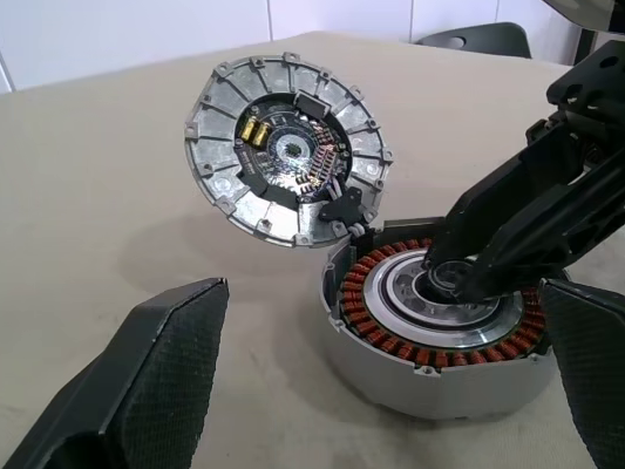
How far should the jaws open to grab the lid? [inches] Leave out the unit.

3.5

Is it the lid or the housing that's closer to the camera?

housing

